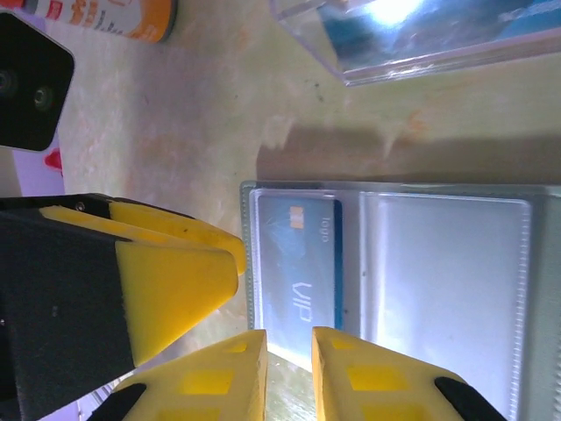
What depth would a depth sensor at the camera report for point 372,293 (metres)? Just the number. 0.150
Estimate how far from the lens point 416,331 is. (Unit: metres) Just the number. 0.138
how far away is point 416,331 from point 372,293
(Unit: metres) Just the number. 0.023
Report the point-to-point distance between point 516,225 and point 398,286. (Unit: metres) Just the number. 0.050
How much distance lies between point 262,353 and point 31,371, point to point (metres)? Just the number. 0.063
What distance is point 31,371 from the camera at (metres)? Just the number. 0.089
